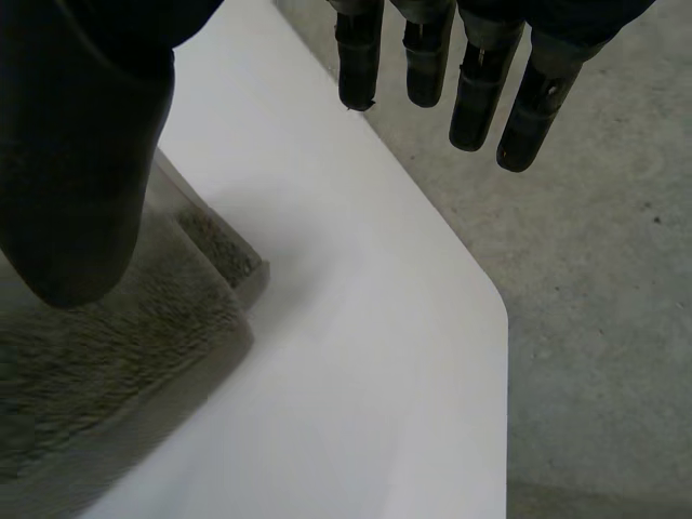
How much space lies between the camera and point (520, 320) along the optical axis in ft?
2.073

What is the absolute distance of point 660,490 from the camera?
678mm

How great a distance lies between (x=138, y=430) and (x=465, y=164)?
502 mm

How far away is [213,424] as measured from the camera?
0.624 ft

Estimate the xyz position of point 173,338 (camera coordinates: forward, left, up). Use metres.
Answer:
(0.195, 0.077, -0.038)

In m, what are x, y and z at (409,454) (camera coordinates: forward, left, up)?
(0.278, -0.044, -0.130)

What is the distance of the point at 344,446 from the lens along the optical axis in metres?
0.239

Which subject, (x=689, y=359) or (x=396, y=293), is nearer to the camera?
(x=396, y=293)

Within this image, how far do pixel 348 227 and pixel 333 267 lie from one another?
66 millimetres

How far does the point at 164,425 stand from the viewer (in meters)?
0.176

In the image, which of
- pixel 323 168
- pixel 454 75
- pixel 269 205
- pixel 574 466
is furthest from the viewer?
pixel 574 466

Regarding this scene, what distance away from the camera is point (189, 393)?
0.190 metres

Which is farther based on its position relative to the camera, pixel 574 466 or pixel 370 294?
pixel 574 466

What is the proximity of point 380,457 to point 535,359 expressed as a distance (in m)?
0.481

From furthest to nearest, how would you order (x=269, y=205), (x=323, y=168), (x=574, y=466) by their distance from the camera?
(x=574, y=466) > (x=323, y=168) > (x=269, y=205)

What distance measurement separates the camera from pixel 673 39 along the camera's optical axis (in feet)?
1.441

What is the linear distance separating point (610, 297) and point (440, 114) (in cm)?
34.0

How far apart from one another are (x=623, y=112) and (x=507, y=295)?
27.4cm

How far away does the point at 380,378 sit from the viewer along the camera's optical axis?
0.296 meters

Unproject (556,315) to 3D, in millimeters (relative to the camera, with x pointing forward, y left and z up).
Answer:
(611, -309, -86)

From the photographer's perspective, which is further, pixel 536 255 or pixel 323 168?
pixel 536 255

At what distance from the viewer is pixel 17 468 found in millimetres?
136

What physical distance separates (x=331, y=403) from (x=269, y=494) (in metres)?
0.066
